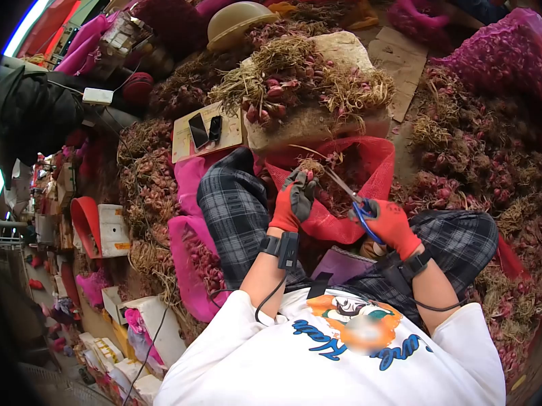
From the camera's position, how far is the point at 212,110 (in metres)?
0.84

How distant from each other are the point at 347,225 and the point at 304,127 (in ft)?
0.98

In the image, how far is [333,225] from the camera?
48.8cm

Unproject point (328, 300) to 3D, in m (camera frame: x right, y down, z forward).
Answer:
(0.093, 0.165, 0.311)

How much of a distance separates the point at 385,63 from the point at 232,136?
83.1 centimetres

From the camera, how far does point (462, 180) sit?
1.790 ft

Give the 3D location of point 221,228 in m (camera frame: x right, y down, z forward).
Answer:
(-0.105, 0.054, 0.429)

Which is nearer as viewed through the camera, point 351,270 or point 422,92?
point 351,270

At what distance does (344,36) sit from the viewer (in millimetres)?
507

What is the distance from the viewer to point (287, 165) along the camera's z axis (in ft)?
2.10

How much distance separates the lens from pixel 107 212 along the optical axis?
3.877 ft

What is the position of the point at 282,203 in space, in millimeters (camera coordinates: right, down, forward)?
(25, 1, 428)

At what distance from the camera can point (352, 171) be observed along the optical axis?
1.902 ft

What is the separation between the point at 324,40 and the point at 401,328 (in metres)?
0.80

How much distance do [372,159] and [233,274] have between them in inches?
18.86

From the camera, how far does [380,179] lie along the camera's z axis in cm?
46.4

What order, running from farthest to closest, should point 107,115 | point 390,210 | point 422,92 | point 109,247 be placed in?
point 109,247 → point 107,115 → point 422,92 → point 390,210

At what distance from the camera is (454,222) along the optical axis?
11.98 inches

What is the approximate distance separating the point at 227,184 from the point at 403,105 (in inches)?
32.23

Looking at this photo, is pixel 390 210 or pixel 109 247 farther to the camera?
pixel 109 247

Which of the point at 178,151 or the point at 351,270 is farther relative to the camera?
the point at 178,151

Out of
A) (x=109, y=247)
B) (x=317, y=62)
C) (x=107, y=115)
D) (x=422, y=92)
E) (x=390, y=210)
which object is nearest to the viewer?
(x=390, y=210)

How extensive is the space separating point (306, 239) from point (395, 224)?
1.769 ft
